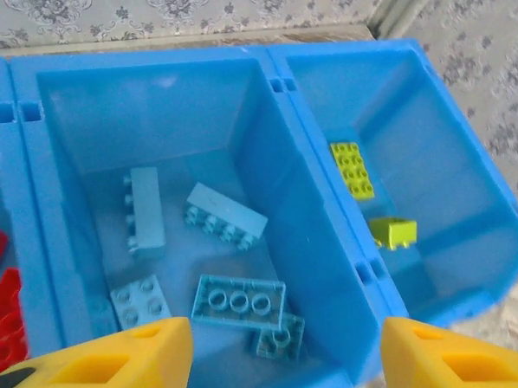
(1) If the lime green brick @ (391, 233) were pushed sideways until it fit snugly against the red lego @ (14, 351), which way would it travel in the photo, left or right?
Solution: Left.
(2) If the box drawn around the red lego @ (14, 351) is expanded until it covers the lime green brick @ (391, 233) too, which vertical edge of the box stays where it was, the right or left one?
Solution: Left.
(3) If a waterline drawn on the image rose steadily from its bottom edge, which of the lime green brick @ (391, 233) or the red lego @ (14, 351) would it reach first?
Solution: The red lego.
